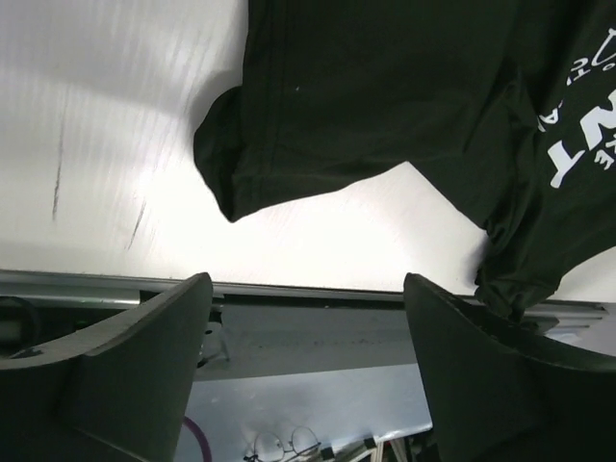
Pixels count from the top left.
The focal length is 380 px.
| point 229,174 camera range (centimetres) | 19 |
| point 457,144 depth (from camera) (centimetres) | 20 |
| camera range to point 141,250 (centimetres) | 23 |
